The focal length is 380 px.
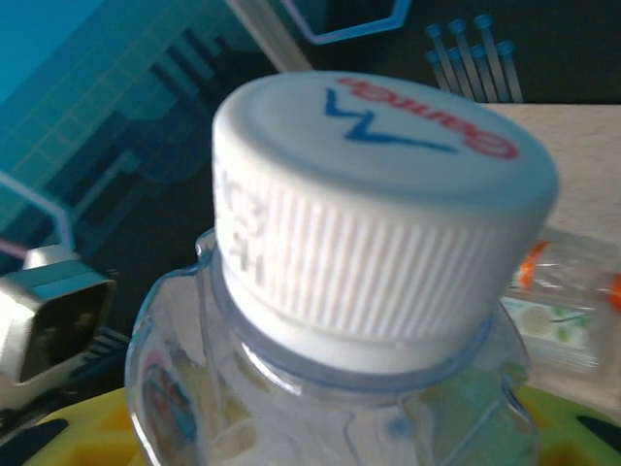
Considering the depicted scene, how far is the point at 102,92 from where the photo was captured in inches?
24.19

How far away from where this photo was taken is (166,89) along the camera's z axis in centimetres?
66.8

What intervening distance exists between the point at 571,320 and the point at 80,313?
322 mm

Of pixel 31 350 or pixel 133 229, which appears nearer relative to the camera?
pixel 31 350

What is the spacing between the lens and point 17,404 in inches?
7.01

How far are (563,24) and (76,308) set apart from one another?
1.685 feet

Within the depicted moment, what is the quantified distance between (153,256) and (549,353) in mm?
662

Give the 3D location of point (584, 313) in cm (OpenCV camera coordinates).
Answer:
(20.4, 5.7, 28.1)

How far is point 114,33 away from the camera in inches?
23.75

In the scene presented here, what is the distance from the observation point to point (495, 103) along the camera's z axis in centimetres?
54.6

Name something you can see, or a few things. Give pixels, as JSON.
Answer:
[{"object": "white cap", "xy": [389, 193]}]

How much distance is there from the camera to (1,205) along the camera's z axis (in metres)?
0.577

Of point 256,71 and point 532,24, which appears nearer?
point 532,24

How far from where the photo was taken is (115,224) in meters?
0.678

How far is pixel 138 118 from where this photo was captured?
65.5 centimetres

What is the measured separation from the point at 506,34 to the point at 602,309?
343 mm

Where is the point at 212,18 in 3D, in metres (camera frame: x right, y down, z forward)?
(-0.179, -0.394, 0.680)

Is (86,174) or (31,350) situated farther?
(86,174)
